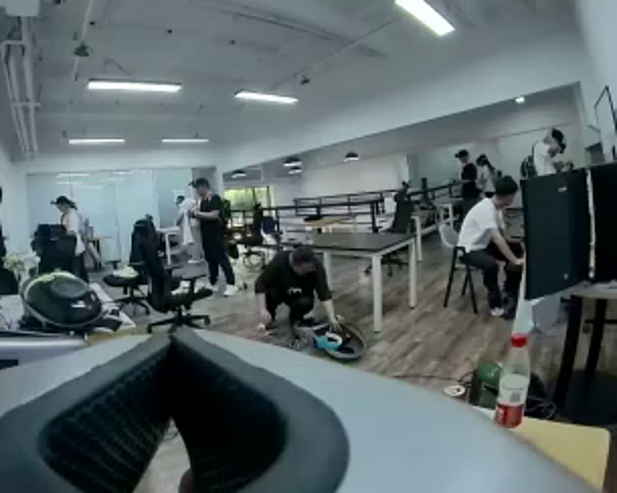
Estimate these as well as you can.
Prompt: Could you check if the surface at x=318, y=350 is closer to the camera than 1.1 metres?
Response: no

Prompt: What is the depth separation between the surface at x=201, y=302 and the surface at x=274, y=73, the farther of the two in metres? Answer in a sentence.
Response: Relative to the camera, the surface at x=274, y=73 is deeper than the surface at x=201, y=302 by 1.32 metres.

Prompt: I need the actual distance from the surface at x=350, y=237 to the surface at x=318, y=350, not the on-screen one. Measure in metres. Answer in a sentence.
Response: The straight-line distance between the surface at x=350, y=237 and the surface at x=318, y=350 is 1.33 metres.

